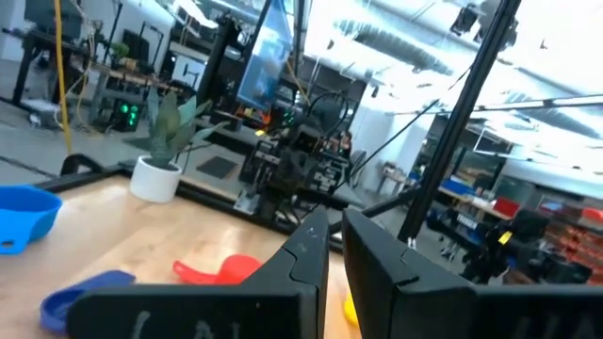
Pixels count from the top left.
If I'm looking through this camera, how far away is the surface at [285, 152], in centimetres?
59 centimetres
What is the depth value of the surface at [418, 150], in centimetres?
471 centimetres
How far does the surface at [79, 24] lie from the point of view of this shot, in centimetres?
372 centimetres
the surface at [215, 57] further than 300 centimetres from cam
Nope
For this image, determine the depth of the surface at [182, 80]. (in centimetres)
454 centimetres
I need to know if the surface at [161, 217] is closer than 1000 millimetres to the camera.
Yep
